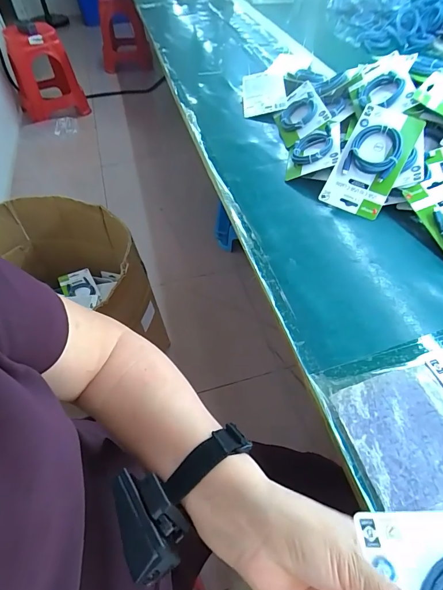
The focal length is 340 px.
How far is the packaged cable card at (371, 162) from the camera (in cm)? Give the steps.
Edge pixels: (399, 112), (346, 212)
Physical size ≈ 18.7 cm
Size in pixels = √((399 − 346)² + (212 − 112)²) = 113 px
Distance from the camera = focal length × physical size ÷ size in pixels = 340 × 18.7 ÷ 113 = 56.3 cm
